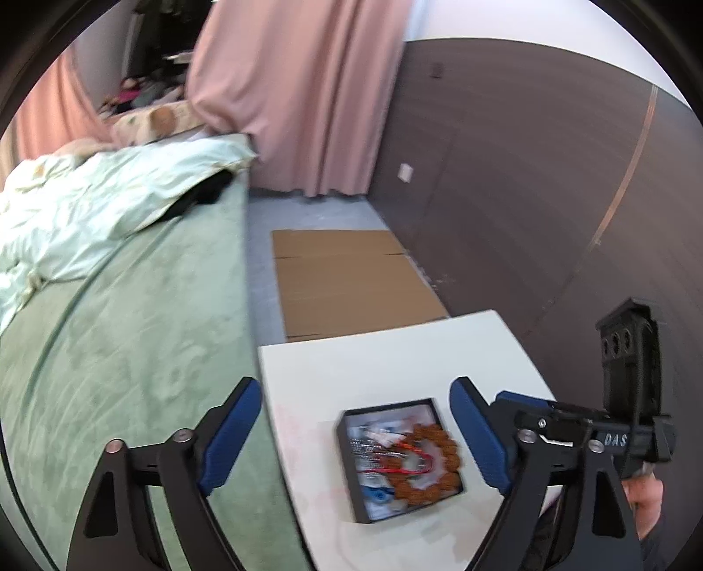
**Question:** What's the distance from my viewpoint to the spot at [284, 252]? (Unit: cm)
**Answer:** 122.1cm.

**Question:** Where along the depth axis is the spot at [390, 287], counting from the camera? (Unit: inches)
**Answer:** 46.8in.

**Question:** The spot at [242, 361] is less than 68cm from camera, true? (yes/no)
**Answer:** Yes.

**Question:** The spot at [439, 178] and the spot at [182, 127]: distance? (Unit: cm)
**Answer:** 143.1cm.

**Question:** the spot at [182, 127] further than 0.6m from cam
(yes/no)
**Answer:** Yes.

